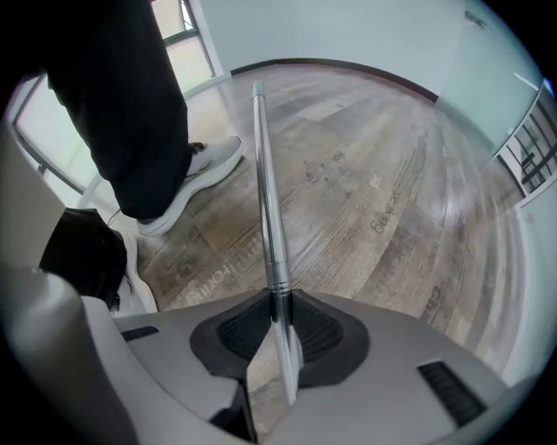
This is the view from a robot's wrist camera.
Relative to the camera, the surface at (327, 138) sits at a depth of 270 millimetres.
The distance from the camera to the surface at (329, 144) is 260 millimetres.
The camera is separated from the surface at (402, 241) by 167 millimetres.
